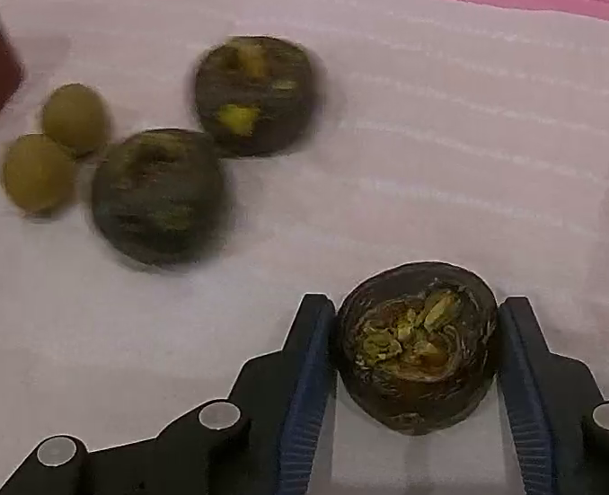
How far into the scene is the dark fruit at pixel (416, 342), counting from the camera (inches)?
4.1
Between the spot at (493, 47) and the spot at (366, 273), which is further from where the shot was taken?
spot at (493, 47)
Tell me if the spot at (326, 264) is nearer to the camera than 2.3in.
no
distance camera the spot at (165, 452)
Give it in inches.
3.0
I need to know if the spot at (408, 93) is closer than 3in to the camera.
no
